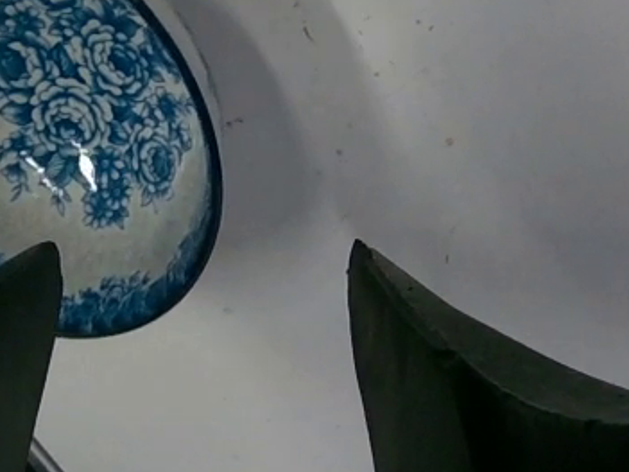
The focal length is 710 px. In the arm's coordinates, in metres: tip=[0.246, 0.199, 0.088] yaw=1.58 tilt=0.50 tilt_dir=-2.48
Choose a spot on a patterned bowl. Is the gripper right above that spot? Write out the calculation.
Patterned bowl: at (17, 117)
Spot straight below the gripper: (289, 126)
Offset right in the picture ~ -0.086 m
Offset up in the picture ~ -0.002 m
Picture right, in the arm's axes = (cos(yaw), sin(yaw)) = (cos(1.58), sin(1.58)) = (-0.009, 1.000)
Picture up, in the arm's axes = (-sin(yaw), cos(yaw)) = (-1.000, -0.009)
Move = offset right * picture right + offset up * picture up = -0.086 * (-0.009, 1.000) + (-0.002) * (-1.000, -0.009) = (0.003, -0.086) m
New position = tip + move = (0.246, 0.199) + (0.003, -0.086) = (0.249, 0.113) m
Length of the move = sqrt(0.003**2 + (-0.086)**2) = 0.086 m
Lined up (within 0.02 m)? 0.086 >= 0.02, so no
